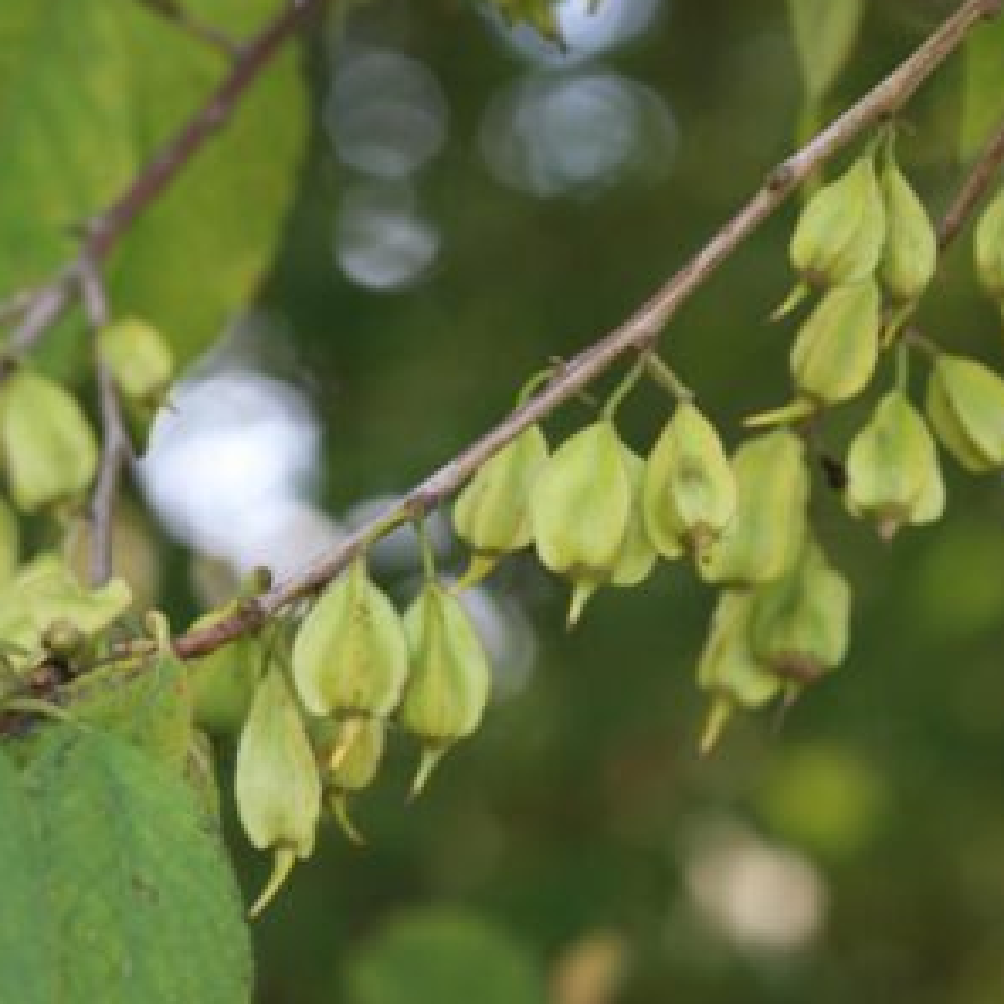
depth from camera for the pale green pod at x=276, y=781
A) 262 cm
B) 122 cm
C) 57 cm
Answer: C
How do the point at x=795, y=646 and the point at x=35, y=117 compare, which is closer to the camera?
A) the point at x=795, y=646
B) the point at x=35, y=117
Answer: A
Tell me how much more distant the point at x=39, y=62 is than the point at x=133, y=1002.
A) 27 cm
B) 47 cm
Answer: A
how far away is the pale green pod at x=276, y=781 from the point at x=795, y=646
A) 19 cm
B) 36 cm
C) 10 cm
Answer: C
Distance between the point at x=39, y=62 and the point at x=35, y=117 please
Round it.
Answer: 1 cm
